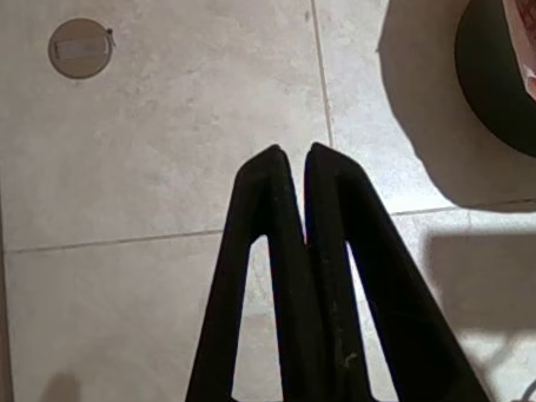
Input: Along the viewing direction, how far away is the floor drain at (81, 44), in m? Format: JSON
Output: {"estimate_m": 0.723}
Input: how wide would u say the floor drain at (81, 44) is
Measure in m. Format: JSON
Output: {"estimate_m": 0.060}
